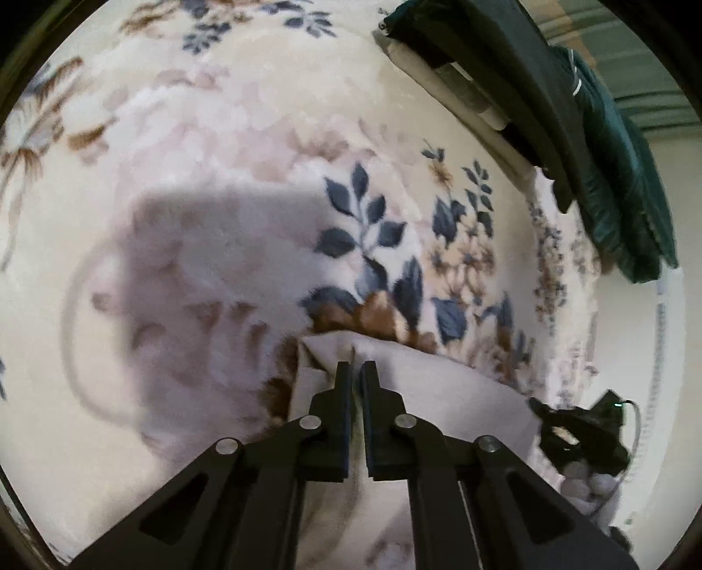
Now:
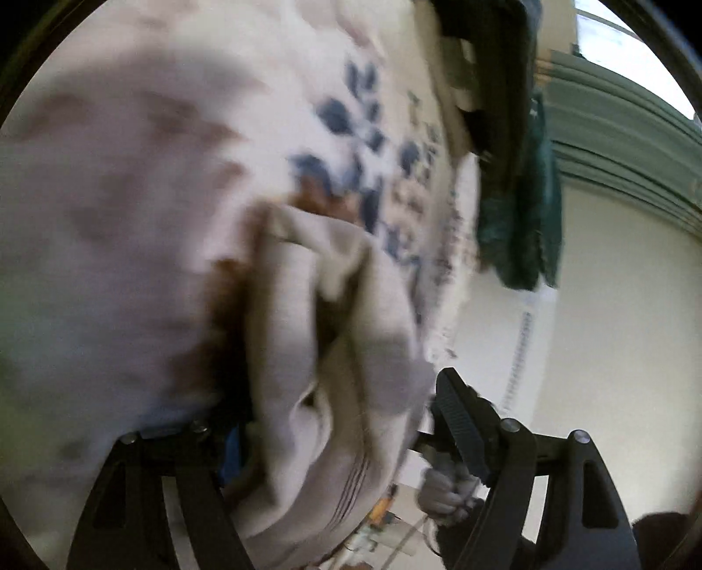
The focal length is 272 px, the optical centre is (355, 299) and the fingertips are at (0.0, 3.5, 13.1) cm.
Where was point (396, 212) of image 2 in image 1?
[447, 280]
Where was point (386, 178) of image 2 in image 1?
[418, 258]
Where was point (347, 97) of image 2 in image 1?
[339, 219]
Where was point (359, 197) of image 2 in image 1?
[386, 293]
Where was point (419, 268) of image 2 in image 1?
[501, 315]
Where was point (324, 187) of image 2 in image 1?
[340, 305]
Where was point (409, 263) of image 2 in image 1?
[484, 317]
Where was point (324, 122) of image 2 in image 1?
[323, 254]
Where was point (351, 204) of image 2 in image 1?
[381, 302]
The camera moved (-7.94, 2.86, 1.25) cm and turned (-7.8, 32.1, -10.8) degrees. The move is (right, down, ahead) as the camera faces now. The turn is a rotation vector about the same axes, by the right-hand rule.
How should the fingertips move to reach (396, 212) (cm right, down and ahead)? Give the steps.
In image 1: (447, 280)
Lens distortion: small
Corrected for the turn = (447, 280) rotated by (7.8, -32.1, 10.8) degrees = (297, 246)
Disparity in x = 297 - 396 = -99 px
Pixels from centre = 297 - 355 = -58 px
Depth = (focal length * move right - pixels from centre * move ahead) / disparity = (272 * (-7.94) - (-58) * 1.25) / (-99) = (-2159.68 - (-72.5)) / (-99) = -2087.18 / (-99) = 21.1 cm
Right of the camera ~ 3.4 cm
Down from the camera ~ -7.1 cm
Offset = (right, down, depth) - fingertips = (3.4, -7.1, 21.1) - (0.0, 3.5, 13.1) = (3.4, -10.6, 8.0) cm
If I closed now, would that point be between the fingertips? no
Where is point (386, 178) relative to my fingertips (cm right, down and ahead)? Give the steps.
In image 1: (418, 258)
Lens distortion: small
Corrected for the turn = (418, 258) rotated by (7.8, -32.1, 10.8) degrees = (272, 215)
Disparity in x = 272 - 386 = -114 px
Pixels from centre = 272 - 355 = -83 px
Depth = (focal length * move right - pixels from centre * move ahead) / disparity = (272 * (-7.94) - (-83) * 1.25) / (-114) = (-2159.68 - (-103.75)) / (-114) = -2055.93 / (-114) = 18.0 cm
Right of the camera ~ 2.3 cm
Down from the camera ~ -8.7 cm
Offset = (right, down, depth) - fingertips = (2.3, -8.7, 18.0) - (0.0, 3.5, 13.1) = (2.3, -12.2, 4.9) cm
If I closed now, would that point be between the fingertips? no
